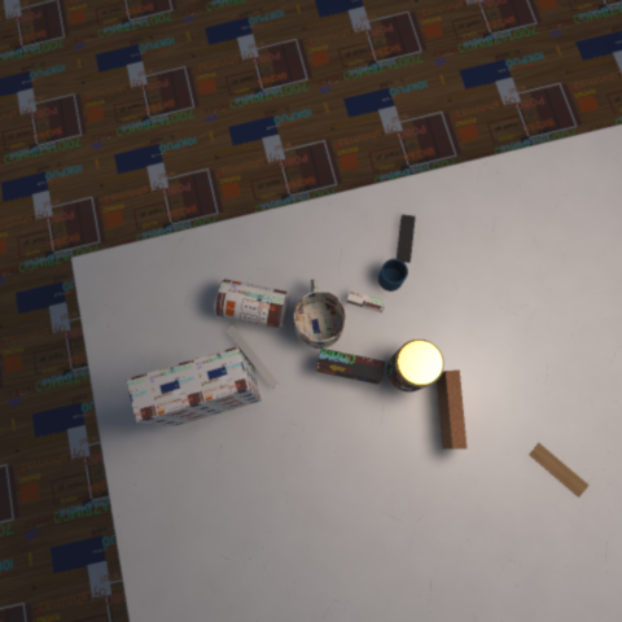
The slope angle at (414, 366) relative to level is 0°.
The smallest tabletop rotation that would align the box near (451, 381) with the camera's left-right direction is 88°.
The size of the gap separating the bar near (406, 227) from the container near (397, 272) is 0.013 metres.
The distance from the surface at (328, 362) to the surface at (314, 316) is 0.104 metres.
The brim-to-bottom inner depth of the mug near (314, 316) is 0.070 metres.
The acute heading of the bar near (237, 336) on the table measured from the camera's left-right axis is 51°.
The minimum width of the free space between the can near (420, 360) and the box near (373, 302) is 0.073 metres.
